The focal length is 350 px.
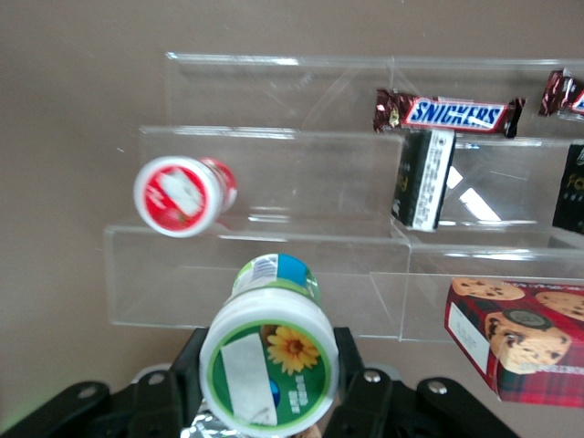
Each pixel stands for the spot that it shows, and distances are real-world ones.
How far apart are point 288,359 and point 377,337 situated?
169 mm

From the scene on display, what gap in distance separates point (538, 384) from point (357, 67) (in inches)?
12.71

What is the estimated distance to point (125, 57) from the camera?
1.262 feet

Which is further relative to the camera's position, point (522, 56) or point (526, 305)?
point (522, 56)

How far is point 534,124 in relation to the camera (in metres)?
0.377

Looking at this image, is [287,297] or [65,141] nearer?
[287,297]

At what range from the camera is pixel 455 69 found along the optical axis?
0.374 metres

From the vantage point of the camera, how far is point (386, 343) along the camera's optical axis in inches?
17.03

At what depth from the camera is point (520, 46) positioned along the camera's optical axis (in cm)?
36.8

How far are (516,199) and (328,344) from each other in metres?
0.326

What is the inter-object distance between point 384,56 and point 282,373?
0.352 m

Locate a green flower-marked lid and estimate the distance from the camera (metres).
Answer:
(268, 368), 0.129 metres

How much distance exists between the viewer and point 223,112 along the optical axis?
1.282 feet

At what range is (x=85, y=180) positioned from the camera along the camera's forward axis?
410 mm

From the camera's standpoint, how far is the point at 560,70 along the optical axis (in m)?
0.338

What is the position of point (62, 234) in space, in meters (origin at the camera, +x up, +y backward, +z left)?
(-0.018, -0.423, 0.284)

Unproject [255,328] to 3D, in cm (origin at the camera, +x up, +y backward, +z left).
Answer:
(-4.0, -12.8, 1.5)

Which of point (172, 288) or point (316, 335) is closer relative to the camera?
point (316, 335)
